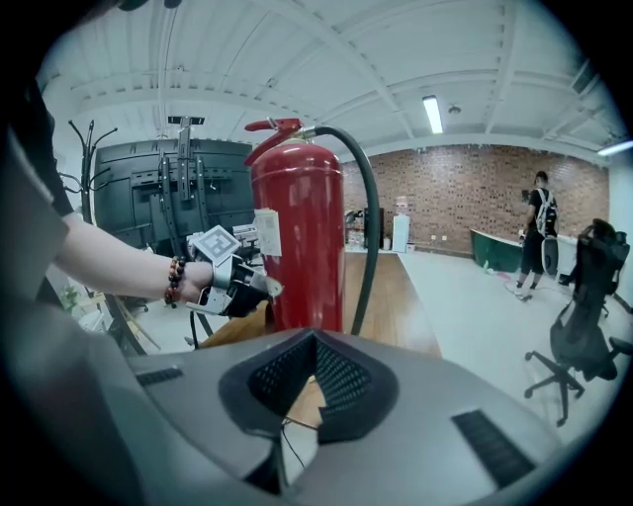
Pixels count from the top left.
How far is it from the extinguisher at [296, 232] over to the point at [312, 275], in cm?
5.5 centimetres
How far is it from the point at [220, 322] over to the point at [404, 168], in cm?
453.4 centimetres
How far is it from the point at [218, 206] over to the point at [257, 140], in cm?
323.0 centimetres
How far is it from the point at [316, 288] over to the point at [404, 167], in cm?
409.3 centimetres
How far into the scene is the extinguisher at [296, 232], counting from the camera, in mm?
162 millimetres
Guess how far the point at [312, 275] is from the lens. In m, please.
0.179 metres
